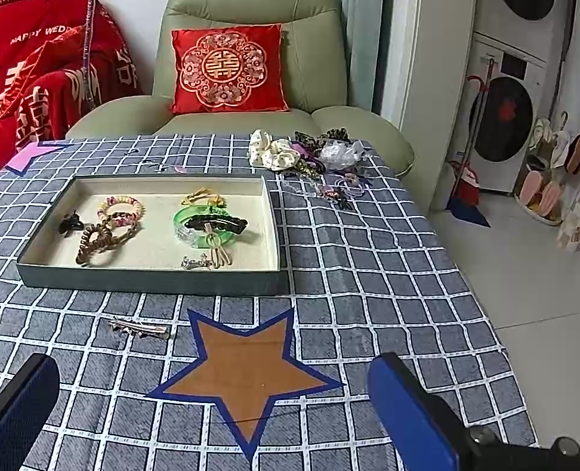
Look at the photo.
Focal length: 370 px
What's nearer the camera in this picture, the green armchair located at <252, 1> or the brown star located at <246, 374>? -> the brown star
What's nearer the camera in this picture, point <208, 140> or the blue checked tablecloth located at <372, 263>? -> the blue checked tablecloth located at <372, 263>
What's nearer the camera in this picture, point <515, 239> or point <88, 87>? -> point <88, 87>
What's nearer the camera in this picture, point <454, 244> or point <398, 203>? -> point <398, 203>
